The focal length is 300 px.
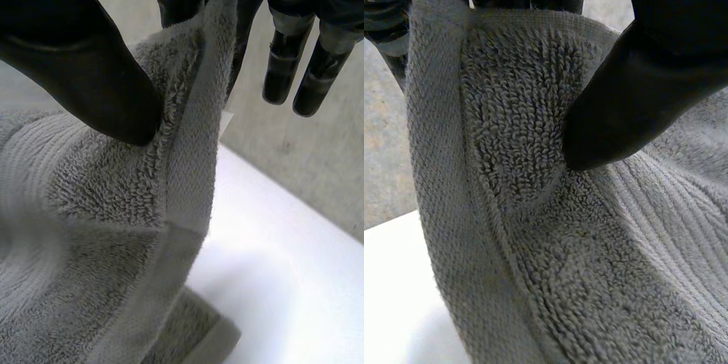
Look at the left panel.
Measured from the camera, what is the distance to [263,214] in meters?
0.484

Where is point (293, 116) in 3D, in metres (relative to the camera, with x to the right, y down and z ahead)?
(0.220, -0.129, 0.580)

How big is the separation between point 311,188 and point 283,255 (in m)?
0.204

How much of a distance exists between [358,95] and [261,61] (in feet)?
0.649

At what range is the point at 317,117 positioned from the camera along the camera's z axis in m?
0.553

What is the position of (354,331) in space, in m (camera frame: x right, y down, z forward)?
(0.215, 0.186, 0.366)

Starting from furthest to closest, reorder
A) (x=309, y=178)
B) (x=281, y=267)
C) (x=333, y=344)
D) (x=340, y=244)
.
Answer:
(x=309, y=178) > (x=340, y=244) > (x=281, y=267) > (x=333, y=344)

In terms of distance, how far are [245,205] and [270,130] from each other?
20.6 cm

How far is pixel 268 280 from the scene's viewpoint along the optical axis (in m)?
0.386

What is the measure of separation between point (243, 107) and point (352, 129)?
0.219 metres

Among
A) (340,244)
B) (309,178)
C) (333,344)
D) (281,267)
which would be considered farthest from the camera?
(309,178)

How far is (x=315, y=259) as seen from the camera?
44.1 centimetres

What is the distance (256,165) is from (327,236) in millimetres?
207

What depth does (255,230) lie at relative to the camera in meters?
0.449

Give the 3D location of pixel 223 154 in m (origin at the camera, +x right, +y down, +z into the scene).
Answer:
(0.088, -0.057, 0.631)

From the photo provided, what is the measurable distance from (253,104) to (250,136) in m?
0.067

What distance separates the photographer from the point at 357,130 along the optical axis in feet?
1.691

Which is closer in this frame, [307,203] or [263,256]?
[263,256]

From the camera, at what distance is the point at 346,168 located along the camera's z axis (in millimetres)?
534

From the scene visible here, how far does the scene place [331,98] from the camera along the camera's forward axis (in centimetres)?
53.3

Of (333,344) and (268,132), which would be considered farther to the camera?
(268,132)

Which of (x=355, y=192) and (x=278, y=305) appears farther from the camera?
(x=355, y=192)

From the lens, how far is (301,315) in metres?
0.361
